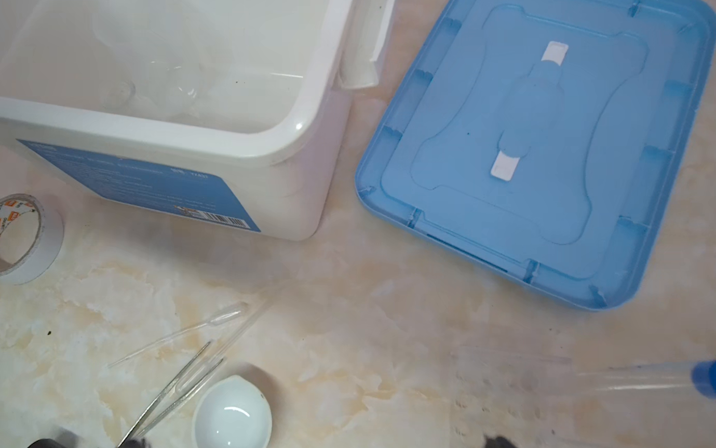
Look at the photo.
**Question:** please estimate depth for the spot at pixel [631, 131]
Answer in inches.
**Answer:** 14.4 inches

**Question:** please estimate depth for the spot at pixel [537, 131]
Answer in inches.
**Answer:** 14.5 inches

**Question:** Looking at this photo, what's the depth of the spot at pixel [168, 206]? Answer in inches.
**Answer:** 12.3 inches

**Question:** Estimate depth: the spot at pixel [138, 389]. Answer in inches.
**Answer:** 11.0 inches

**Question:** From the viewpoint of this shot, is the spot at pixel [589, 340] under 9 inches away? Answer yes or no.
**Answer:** no

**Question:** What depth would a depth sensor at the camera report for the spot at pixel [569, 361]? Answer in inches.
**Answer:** 11.4 inches

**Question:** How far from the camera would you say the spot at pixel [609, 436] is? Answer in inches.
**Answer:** 10.6 inches

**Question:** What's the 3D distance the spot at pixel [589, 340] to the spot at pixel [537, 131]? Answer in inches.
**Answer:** 7.2 inches

